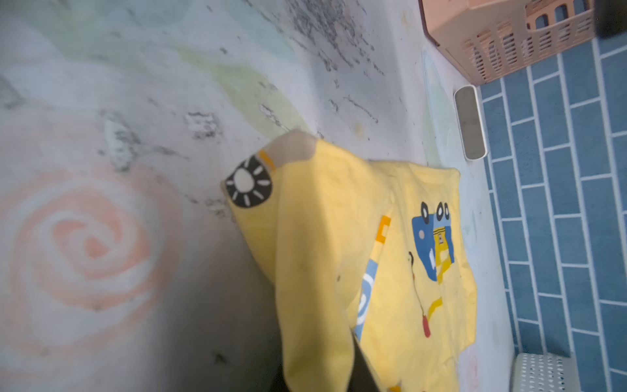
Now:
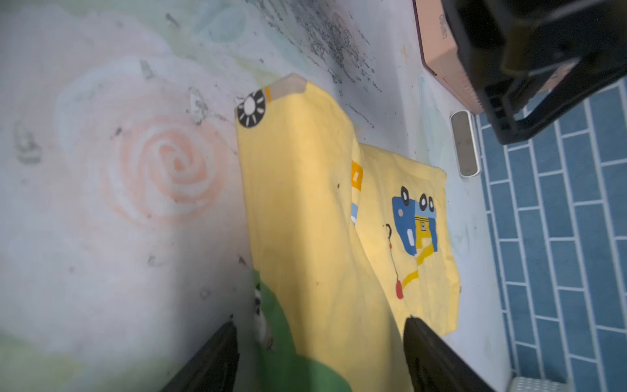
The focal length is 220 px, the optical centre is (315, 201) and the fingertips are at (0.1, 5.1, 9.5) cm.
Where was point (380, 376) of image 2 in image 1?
out of view
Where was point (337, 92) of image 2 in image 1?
[332, 83]
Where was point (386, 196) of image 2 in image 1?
[406, 220]
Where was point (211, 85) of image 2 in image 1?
[142, 102]
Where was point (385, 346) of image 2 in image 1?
out of view
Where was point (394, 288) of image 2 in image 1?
[421, 327]
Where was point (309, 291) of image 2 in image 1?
out of view
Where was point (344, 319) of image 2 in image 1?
out of view
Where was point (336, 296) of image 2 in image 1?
out of view
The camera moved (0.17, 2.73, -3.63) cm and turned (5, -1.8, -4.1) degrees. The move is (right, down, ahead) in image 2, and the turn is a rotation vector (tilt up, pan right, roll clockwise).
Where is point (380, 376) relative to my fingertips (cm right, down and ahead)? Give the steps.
Same point in image 1: out of view, so can't triangulate
Depth ≈ 8.5 cm
Right of the camera ≈ 2.5 cm
Down from the camera ≈ 6.3 cm
Offset = (right, down, depth) - fingertips = (2.5, 6.3, 8.5) - (0.1, 5.1, 9.5) = (2.4, 1.2, -1.0) cm
Would the fingertips close on that exact spot? maybe
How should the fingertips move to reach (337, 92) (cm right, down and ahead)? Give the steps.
Same point in image 1: (332, 83)
Lens distortion: small, but non-square pixels can throw off triangulation
Depth ≈ 18.0 cm
Right of the camera ≈ 1.8 cm
Down from the camera ≈ -8.4 cm
Offset = (right, down, depth) - fingertips = (1.8, -8.4, 18.0) - (0.1, 5.1, 9.5) = (1.7, -13.5, 8.5) cm
Would the fingertips close on that exact spot? no
